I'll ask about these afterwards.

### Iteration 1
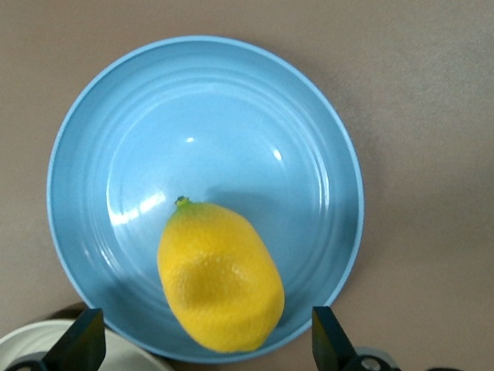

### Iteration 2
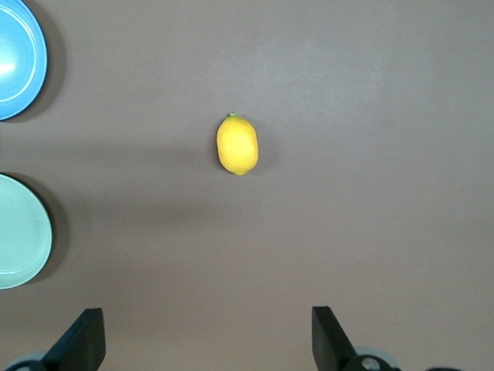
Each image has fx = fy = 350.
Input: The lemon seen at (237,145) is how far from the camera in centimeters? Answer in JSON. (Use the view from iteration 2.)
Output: {"result_cm": 50.1}
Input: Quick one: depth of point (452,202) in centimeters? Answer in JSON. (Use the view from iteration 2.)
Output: {"result_cm": 58.6}
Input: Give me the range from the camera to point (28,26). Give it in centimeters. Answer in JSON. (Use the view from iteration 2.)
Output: {"result_cm": 50.2}
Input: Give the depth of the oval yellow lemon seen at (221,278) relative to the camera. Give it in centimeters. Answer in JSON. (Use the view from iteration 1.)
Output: {"result_cm": 17.2}
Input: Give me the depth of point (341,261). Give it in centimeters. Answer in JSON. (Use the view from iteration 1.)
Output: {"result_cm": 20.3}
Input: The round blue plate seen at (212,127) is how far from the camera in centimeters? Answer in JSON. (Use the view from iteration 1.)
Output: {"result_cm": 22.5}
